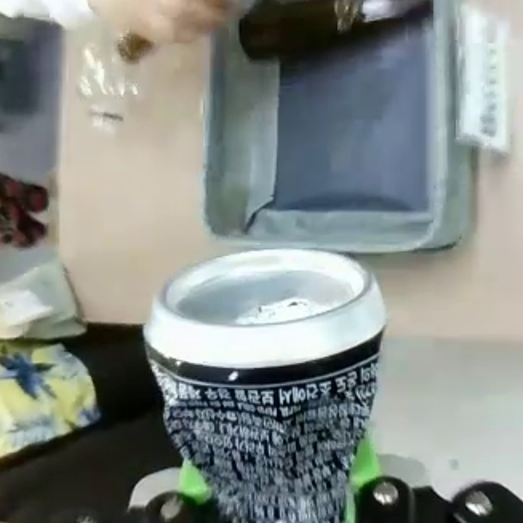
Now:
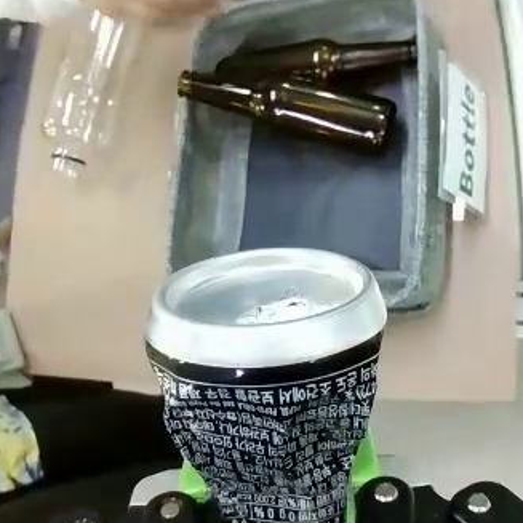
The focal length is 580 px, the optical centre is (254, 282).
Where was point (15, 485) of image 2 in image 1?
[72, 428]
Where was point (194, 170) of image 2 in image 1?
[225, 120]
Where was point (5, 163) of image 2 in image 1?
[50, 115]
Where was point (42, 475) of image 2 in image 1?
[99, 417]
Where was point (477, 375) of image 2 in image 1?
[505, 312]
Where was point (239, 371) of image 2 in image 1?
moved
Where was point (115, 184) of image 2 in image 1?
[153, 136]
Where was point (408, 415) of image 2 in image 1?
[459, 345]
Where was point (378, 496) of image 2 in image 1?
on the gripper
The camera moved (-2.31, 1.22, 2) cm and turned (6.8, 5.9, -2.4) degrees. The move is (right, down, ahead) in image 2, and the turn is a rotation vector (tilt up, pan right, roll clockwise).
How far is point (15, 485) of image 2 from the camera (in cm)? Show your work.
Same point in image 1: (72, 428)
Lens distortion: too large to triangulate
Estimated depth ≈ 57.4 cm
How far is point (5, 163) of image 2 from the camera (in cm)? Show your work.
Same point in image 1: (50, 115)
Lens distortion: too large to triangulate
Estimated depth ≈ 206.9 cm
